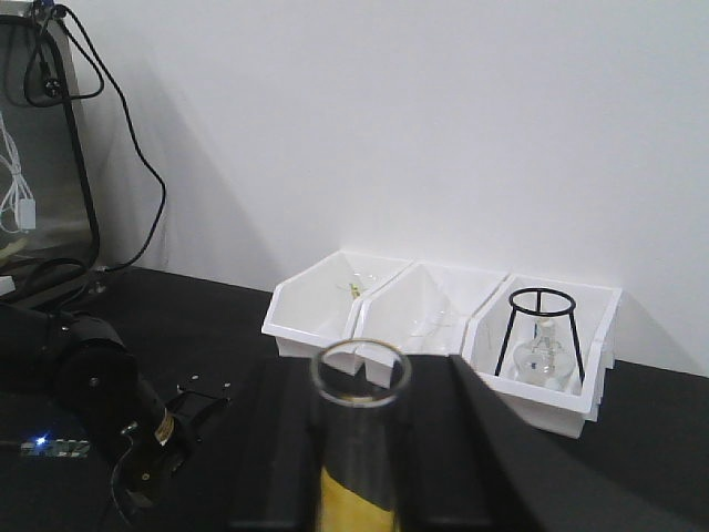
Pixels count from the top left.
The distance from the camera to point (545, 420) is 64.0cm.
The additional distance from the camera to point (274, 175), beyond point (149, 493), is 55.5cm.
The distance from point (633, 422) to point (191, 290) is 83.5cm.
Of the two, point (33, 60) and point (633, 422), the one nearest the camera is point (633, 422).
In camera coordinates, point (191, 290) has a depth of 113.9cm.
